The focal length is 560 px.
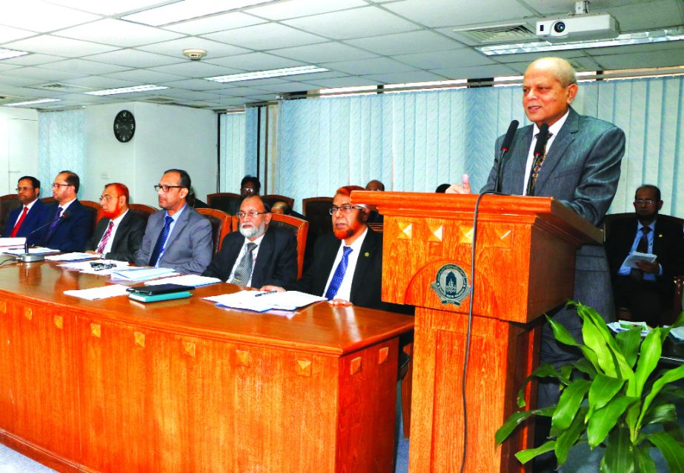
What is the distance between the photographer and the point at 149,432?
1960 mm

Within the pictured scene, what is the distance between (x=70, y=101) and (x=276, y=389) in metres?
8.64

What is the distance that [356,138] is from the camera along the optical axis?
23.8 ft

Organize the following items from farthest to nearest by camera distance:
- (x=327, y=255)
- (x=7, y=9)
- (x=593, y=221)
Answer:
1. (x=7, y=9)
2. (x=327, y=255)
3. (x=593, y=221)

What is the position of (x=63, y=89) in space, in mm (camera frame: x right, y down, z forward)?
(-3807, -2005, 7676)

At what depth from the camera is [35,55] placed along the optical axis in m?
5.55

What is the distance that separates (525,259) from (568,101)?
72 cm

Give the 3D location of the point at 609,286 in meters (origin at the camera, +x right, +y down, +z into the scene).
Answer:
(0.76, 0.14, 1.60)

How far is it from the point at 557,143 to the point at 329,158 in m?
6.05

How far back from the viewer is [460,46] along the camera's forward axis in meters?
4.82

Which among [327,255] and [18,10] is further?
[18,10]

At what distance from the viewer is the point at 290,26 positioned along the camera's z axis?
436 centimetres

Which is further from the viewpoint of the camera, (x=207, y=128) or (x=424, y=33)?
(x=207, y=128)

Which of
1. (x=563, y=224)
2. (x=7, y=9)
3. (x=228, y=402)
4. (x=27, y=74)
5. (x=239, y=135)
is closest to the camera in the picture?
(x=563, y=224)

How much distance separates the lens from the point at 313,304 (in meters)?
2.24

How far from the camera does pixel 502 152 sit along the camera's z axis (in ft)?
4.42

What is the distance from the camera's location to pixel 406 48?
494cm

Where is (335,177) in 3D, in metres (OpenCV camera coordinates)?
(-0.09, -0.79, 7.50)

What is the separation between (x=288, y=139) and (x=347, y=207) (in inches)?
209

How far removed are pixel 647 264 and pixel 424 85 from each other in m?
3.49

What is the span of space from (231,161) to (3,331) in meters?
6.94

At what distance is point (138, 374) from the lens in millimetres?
1984

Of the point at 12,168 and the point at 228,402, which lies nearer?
the point at 228,402
